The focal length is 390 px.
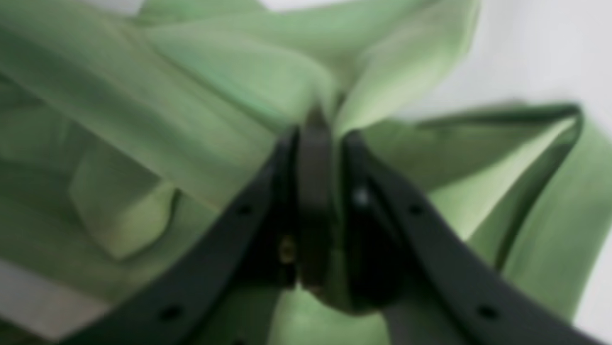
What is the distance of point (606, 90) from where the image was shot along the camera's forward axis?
190 millimetres

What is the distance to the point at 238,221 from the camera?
8.1 centimetres

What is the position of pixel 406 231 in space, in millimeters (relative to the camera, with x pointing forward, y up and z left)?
(74, -11, -20)

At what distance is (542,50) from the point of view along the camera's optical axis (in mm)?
195

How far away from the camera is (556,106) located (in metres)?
0.19

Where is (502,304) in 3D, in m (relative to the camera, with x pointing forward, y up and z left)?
(0.057, -0.020, -0.030)

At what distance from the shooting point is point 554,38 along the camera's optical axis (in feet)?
0.64

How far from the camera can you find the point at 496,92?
0.654 feet

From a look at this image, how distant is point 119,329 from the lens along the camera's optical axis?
2.21 inches

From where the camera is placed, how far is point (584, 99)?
19.2cm

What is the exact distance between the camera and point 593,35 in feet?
0.63

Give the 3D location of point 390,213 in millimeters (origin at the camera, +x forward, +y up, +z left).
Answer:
(83, -9, -18)
